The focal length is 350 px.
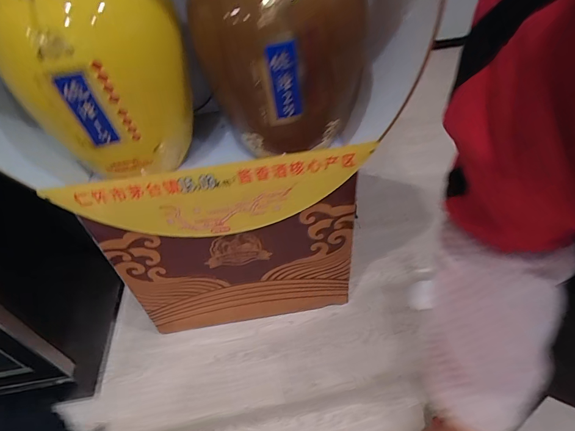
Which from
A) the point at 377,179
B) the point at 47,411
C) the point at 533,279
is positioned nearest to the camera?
the point at 533,279

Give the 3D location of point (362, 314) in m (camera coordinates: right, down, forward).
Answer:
(0.217, 0.284, 1.014)

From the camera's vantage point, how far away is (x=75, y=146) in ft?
1.947

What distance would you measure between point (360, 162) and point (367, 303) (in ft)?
1.702

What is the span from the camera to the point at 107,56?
23.57 inches

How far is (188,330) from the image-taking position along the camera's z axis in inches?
40.40

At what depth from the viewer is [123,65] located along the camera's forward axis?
61.9 centimetres

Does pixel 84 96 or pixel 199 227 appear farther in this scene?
pixel 199 227

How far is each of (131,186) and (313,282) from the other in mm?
523

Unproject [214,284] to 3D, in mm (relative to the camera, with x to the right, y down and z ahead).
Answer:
(-185, 174, 894)

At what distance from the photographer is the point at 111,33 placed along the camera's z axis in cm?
53.8

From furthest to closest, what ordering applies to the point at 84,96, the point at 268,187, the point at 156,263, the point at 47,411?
the point at 47,411 > the point at 156,263 > the point at 268,187 > the point at 84,96

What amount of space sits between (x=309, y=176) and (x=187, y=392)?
2.137 feet

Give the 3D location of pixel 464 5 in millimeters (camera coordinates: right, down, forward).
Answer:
(262, -310, 521)

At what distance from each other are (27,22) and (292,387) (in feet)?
2.942

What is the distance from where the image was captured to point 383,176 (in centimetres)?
136.7

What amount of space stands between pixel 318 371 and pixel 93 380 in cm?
60.5

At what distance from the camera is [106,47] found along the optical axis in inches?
22.68

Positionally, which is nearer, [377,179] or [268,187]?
[268,187]

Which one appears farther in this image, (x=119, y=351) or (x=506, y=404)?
(x=119, y=351)

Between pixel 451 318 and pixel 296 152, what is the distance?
0.398 m

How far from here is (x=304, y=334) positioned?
0.995 m

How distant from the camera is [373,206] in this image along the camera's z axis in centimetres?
131.6
